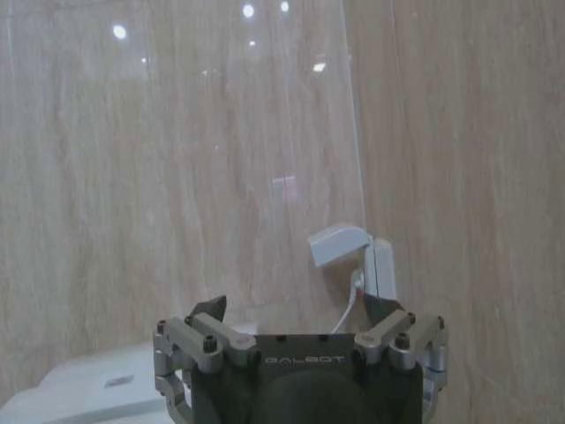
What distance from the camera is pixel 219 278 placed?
0.657m

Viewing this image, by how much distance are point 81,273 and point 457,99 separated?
2.566 feet

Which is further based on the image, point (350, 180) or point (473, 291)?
point (350, 180)

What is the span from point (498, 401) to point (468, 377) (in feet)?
0.179

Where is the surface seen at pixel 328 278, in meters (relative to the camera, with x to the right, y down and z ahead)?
(0.102, 0.107, 0.650)

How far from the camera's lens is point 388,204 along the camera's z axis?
0.614m

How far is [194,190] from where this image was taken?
67.0cm

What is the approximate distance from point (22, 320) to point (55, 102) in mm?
388

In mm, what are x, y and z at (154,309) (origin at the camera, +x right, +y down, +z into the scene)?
(-297, 162, 657)

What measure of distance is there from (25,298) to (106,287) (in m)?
0.183

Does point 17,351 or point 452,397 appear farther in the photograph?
point 17,351

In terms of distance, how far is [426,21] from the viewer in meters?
0.411

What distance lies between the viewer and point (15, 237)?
26.10 inches

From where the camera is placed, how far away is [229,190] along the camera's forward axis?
2.193 ft

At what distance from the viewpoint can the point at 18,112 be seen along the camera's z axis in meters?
0.680

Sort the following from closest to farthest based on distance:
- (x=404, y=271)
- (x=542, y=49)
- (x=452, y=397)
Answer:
1. (x=542, y=49)
2. (x=452, y=397)
3. (x=404, y=271)

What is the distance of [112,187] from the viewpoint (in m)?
0.672

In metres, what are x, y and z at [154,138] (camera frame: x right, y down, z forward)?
(-0.308, -0.138, 0.678)

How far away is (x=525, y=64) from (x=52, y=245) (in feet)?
2.871

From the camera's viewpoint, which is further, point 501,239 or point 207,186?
point 207,186

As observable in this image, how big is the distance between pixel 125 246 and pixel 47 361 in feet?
0.853

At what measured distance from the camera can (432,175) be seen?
432 millimetres

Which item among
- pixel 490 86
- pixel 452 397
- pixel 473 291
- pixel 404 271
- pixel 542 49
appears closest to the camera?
pixel 542 49
